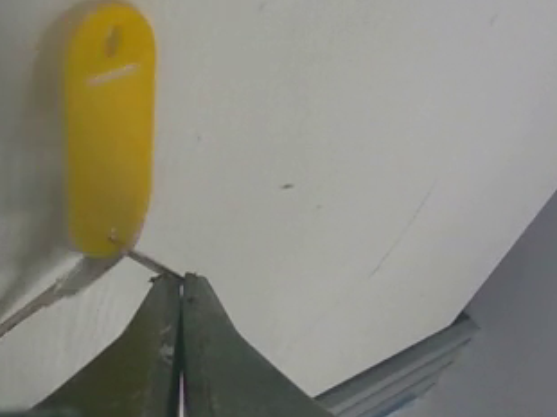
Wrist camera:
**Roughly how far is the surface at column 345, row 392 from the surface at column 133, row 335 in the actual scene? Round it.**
The segment joining the surface at column 345, row 392 and the surface at column 133, row 335 has a length of 32 cm.

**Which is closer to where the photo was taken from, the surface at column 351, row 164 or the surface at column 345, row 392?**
Of the surface at column 351, row 164 and the surface at column 345, row 392, the one in front from the camera's view is the surface at column 351, row 164.

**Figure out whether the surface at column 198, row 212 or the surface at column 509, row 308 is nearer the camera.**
In the comparison between the surface at column 509, row 308 and the surface at column 198, row 212, the closer to the camera is the surface at column 198, row 212.

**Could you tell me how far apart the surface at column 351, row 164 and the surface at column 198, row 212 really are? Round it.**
The vector from the surface at column 351, row 164 to the surface at column 198, row 212 has a length of 6 cm.

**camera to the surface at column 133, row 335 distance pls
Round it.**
The range from the camera to the surface at column 133, row 335 is 10 cm.

